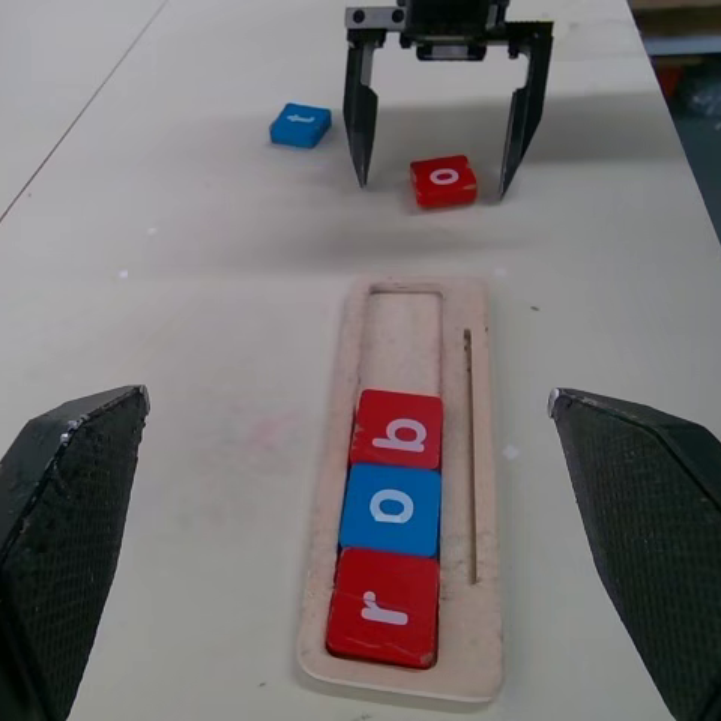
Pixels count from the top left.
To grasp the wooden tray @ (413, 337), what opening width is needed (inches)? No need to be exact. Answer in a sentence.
The true width of the wooden tray @ (413, 337) is 2 inches.
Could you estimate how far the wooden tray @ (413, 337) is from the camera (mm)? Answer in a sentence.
The wooden tray @ (413, 337) lies at roughly 243 millimeters from the camera.
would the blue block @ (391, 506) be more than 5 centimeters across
Nope
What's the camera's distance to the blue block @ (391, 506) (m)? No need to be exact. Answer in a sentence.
The blue block @ (391, 506) lies at roughly 0.19 meters from the camera.
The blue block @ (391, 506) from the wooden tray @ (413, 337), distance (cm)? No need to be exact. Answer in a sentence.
Between the blue block @ (391, 506) and the wooden tray @ (413, 337), the distance is 8 centimeters.
